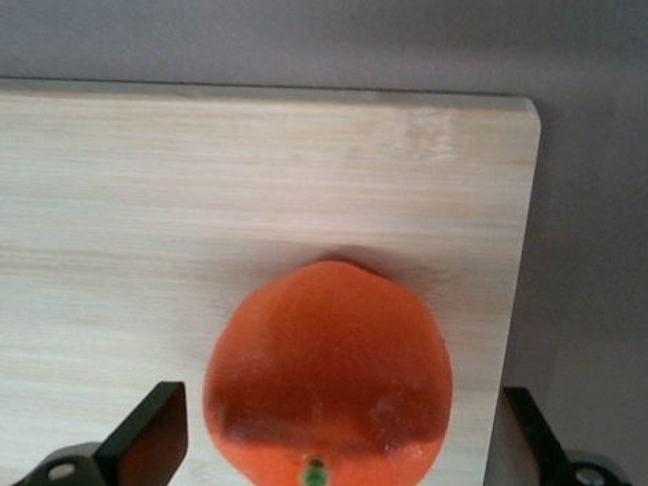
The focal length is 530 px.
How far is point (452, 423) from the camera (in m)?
0.214
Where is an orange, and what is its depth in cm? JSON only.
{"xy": [327, 361], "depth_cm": 13.6}
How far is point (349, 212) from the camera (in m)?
0.171
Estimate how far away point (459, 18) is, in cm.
15.3
